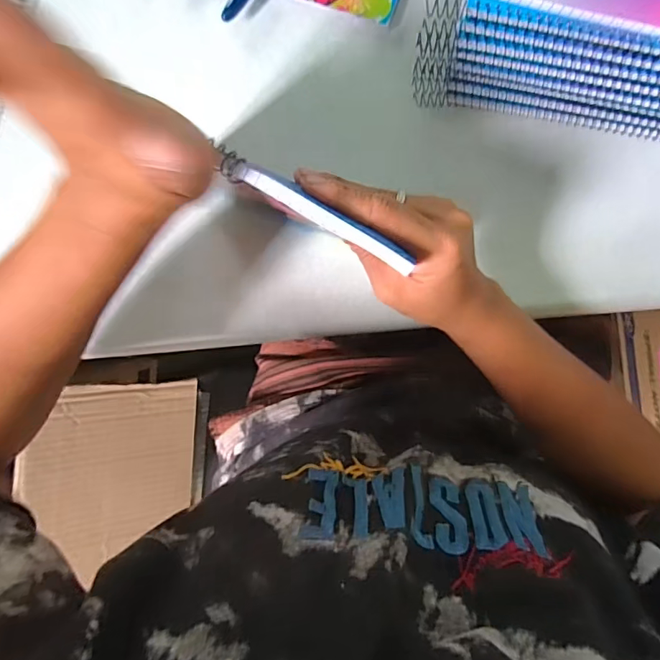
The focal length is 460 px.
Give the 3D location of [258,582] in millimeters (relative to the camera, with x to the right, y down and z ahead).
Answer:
(-27, 101, 217)

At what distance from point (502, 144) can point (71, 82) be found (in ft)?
0.963

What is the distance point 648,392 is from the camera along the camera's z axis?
2.734ft

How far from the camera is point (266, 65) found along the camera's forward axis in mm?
356

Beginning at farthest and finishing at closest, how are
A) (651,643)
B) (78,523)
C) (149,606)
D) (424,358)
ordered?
(78,523) > (424,358) > (149,606) > (651,643)

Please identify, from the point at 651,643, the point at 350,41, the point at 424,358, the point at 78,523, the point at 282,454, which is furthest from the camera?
the point at 78,523

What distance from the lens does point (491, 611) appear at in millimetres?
215

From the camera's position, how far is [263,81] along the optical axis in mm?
358

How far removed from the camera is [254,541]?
23.7cm

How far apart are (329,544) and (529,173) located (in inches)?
11.24

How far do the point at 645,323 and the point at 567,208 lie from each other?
63.4 cm

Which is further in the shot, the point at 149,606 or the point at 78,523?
the point at 78,523

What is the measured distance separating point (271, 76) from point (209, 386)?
30.61 inches

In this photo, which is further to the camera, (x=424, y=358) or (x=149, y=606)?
(x=424, y=358)

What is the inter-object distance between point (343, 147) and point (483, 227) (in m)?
0.131

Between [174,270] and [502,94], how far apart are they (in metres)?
0.286

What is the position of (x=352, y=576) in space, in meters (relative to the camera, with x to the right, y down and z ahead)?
(0.012, 0.100, 0.213)

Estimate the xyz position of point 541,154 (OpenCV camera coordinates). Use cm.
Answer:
(16.7, -13.9, 32.5)

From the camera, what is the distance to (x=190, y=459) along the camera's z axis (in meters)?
0.619

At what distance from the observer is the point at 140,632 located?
8.54 inches

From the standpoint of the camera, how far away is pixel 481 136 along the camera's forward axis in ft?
1.096

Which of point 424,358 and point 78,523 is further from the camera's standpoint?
point 78,523

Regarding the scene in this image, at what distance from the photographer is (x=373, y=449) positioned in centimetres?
31.2
